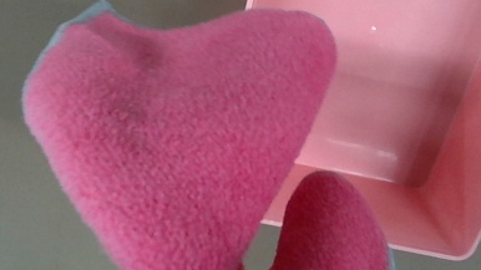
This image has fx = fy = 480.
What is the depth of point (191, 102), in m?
0.145
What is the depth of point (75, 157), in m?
0.129
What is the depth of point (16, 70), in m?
0.460
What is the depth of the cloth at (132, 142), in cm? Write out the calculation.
Real span ~ 8.1 cm
Edges: (22, 91), (268, 206)
Span in the image = sqrt((268 - 22)**2 + (206 - 91)**2) = 272 px
Depth = focal length * real span / span in the image = 480 * 8.1 / 272 = 14.3 cm
